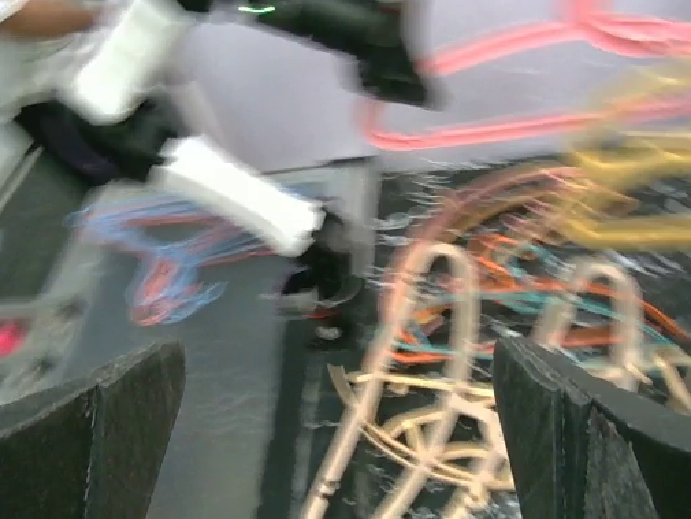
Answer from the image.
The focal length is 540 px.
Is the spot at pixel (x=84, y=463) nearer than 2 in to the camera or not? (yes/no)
no
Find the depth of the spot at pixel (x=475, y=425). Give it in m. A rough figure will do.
roughly 0.62 m
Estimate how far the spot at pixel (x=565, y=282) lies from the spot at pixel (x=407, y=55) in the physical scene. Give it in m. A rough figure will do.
roughly 0.39 m
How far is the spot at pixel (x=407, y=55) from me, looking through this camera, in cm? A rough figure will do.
roughly 52 cm
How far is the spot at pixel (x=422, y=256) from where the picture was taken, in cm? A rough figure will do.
roughly 80 cm
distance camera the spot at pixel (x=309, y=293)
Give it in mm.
roughly 805 mm
